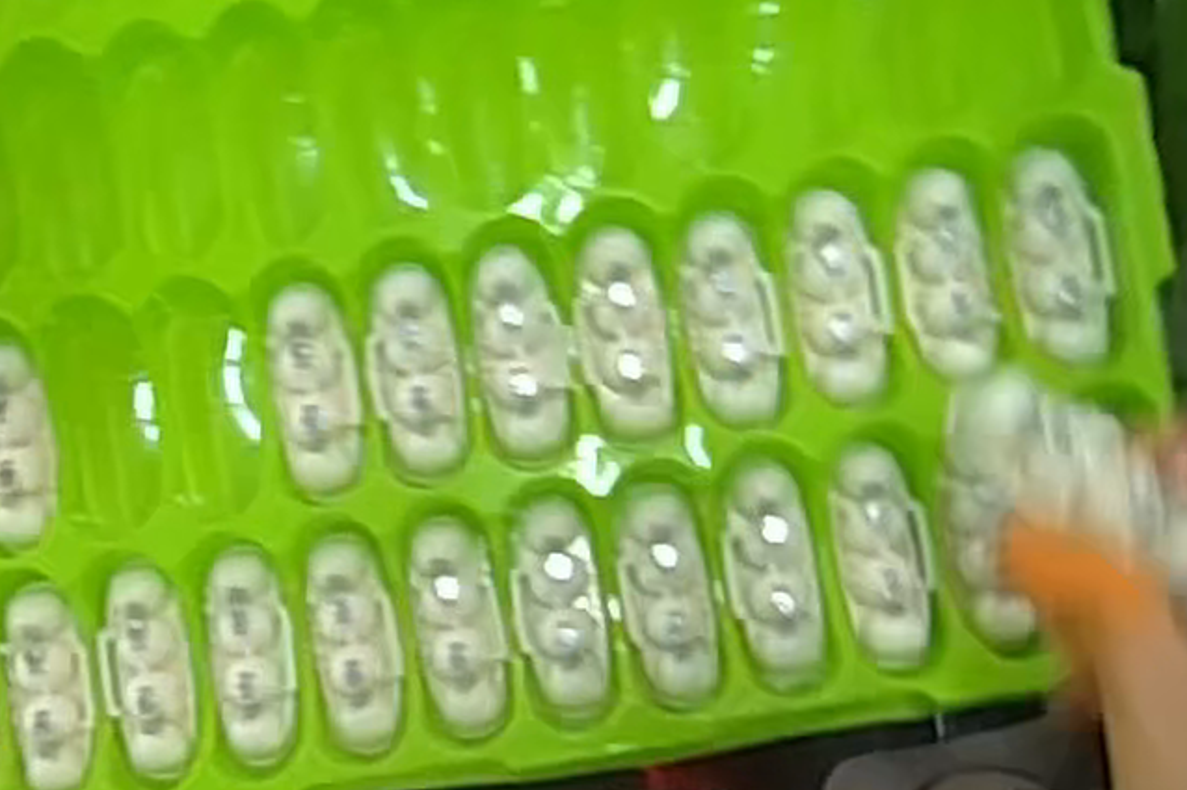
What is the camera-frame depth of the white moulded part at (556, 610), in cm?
42.3
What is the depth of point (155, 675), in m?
0.422
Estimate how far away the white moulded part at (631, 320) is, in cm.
42.1
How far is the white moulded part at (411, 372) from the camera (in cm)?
42.6
